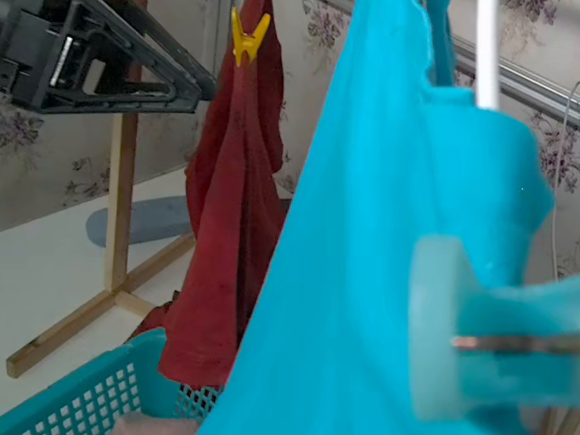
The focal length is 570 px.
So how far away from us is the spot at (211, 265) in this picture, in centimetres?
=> 52.4 centimetres
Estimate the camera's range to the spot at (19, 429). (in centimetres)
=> 64.0 centimetres
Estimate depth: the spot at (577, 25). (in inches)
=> 26.6 inches
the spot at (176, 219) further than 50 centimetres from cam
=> yes
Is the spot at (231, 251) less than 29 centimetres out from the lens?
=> no
